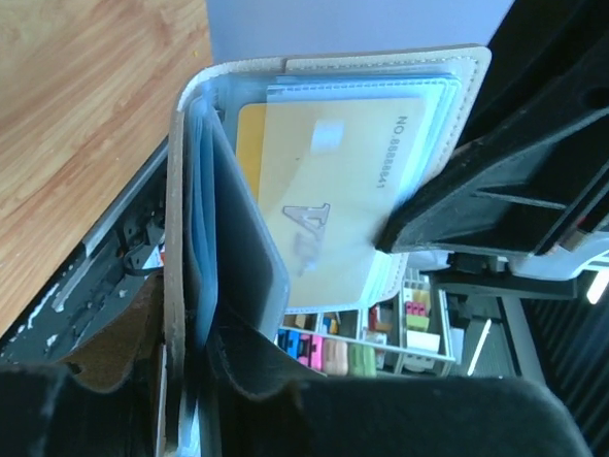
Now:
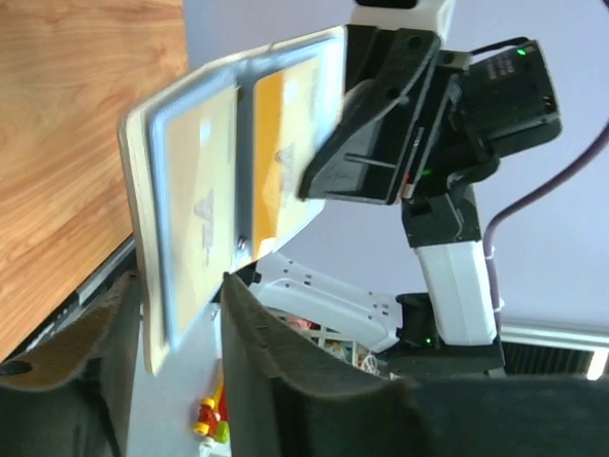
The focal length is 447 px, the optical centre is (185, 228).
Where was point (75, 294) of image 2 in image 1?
[81, 245]
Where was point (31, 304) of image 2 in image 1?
[29, 267]
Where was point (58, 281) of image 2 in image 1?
[60, 234]
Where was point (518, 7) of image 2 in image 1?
out of view
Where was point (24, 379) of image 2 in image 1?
on the gripper
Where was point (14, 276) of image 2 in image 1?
[5, 239]
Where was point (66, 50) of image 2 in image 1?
out of view
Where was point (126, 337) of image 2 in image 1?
on the gripper
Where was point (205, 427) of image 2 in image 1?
hidden
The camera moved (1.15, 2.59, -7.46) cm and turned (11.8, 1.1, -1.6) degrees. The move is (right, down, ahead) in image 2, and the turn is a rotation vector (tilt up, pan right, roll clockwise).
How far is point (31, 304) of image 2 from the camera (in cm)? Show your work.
Same point in image 1: (29, 267)
Lens distortion: small
With the camera's turn undone = (29, 267) rotated by (-11.8, -1.1, 1.6) degrees = (10, 359)
Disparity in y = 359 - 304 = 55 px
Pixels from centre = 359 - 228 = 131 px
Depth = (focal length * move down - pixels from centre * move ahead) / disparity = (447 * 2.59 - 131 * (-7.46)) / 55 = (1157.73 - (-977.26)) / 55 = 2134.99 / 55 = 38.8 cm
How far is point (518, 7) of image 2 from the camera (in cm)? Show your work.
Same point in image 1: out of view, so can't triangulate
Estimated depth: about 58.4 cm
